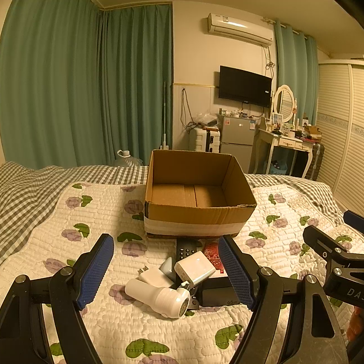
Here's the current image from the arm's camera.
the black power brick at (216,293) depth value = 226 millimeters
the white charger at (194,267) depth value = 254 millimeters
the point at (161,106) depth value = 2018 millimeters
